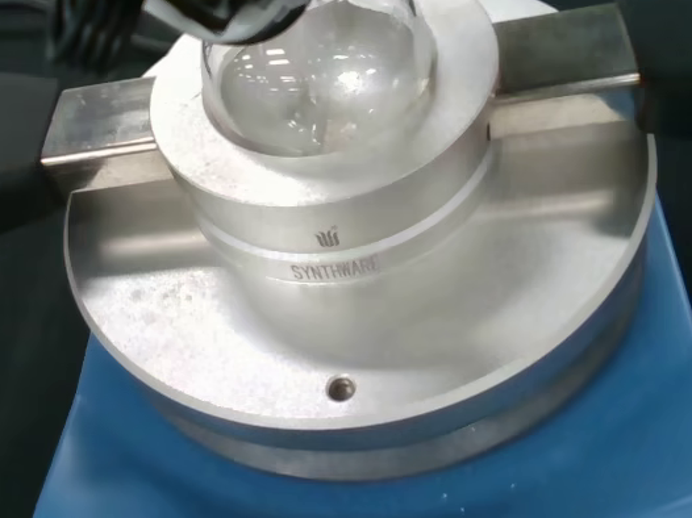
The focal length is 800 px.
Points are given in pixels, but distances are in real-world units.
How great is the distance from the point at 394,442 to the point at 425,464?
0.012 meters

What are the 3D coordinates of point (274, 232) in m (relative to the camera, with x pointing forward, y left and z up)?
(0.168, 0.015, 0.006)

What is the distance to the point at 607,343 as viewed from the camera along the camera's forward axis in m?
0.186

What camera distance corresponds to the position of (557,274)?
0.172m

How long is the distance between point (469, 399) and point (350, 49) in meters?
0.075

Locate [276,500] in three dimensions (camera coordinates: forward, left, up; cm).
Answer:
(18.7, 1.6, -5.6)

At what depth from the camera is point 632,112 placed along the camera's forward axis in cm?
17.5

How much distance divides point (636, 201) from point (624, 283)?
0.061 ft

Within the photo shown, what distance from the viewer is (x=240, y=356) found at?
0.173 m

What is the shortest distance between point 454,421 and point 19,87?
13.2 cm

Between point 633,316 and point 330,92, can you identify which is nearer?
point 330,92

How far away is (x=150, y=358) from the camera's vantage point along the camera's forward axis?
17.6 cm

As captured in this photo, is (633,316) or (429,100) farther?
(633,316)

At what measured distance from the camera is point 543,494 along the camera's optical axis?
178 millimetres

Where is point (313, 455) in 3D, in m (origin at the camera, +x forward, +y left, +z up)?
(0.179, 0.007, -0.044)

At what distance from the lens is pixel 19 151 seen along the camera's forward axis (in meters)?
0.186

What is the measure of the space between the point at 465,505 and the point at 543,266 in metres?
0.056

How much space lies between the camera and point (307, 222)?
0.164 m

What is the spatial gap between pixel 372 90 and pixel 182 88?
0.048 meters

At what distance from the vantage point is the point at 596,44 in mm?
173
